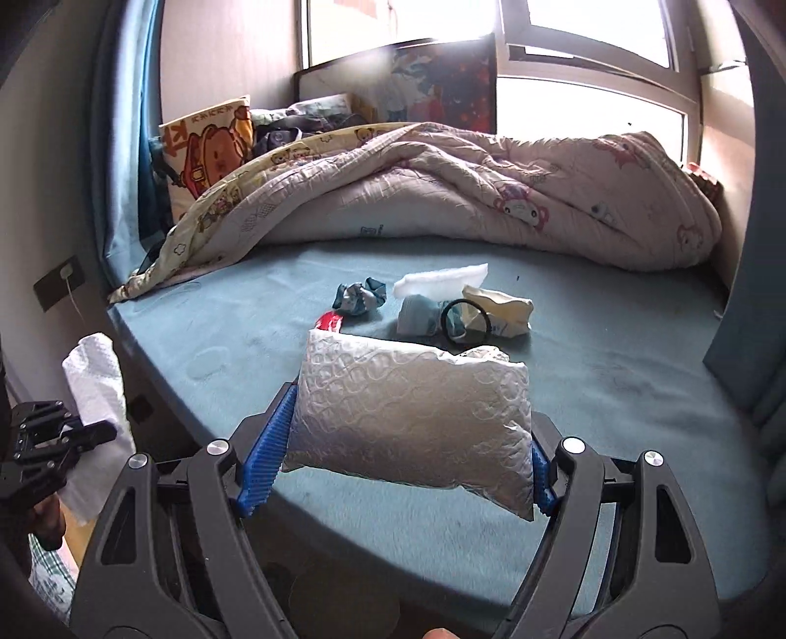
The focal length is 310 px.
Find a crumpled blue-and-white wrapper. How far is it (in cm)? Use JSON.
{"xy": [359, 298], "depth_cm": 36.4}
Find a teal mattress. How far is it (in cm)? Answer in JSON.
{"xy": [614, 393], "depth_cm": 23.4}
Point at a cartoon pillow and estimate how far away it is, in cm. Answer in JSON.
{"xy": [207, 148], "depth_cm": 57.4}
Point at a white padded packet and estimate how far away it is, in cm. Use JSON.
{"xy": [413, 418], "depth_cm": 8.3}
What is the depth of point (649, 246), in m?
0.37
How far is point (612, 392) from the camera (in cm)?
23.7
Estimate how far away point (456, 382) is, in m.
0.08
